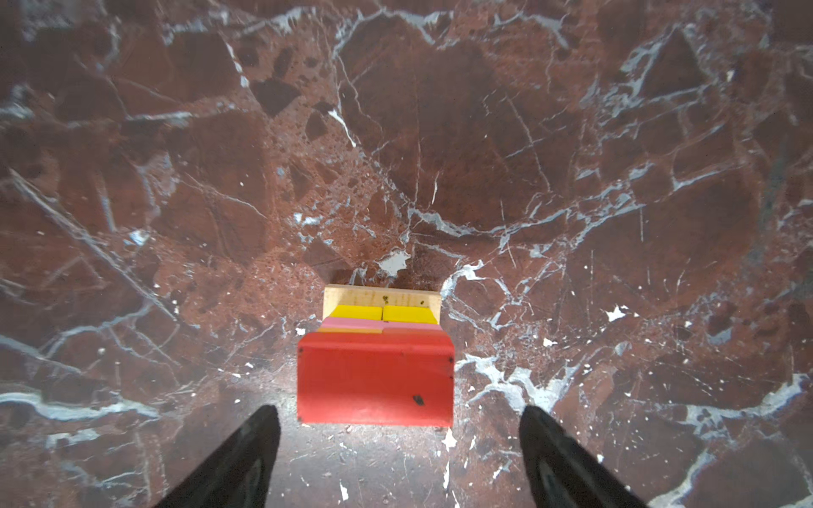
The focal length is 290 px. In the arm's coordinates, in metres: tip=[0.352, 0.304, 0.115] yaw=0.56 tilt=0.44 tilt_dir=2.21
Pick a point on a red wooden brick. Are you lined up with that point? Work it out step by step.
Red wooden brick: at (374, 378)
Where the gripper would land: (394, 396)
Offset right in the picture ≈ -0.008 m
Offset up in the picture ≈ 0.006 m
Picture right, in the arm's axes = (cos(yaw), sin(yaw)) = (cos(0.56), sin(0.56)) = (0.847, 0.531)
Picture up, in the arm's axes = (-sin(yaw), cos(yaw)) = (-0.531, 0.847)
Move = offset right · picture right + offset up · picture up = -0.008 · (0.847, 0.531) + 0.006 · (-0.531, 0.847) = (-0.010, 0.001) m
Goal = tip + move = (0.352, 0.304) + (-0.010, 0.001) = (0.342, 0.305) m
Distance to move = √((-0.010)² + 0.001²) = 0.010 m
Lined up (within 0.02 m)? 0.010 < 0.02, so yes
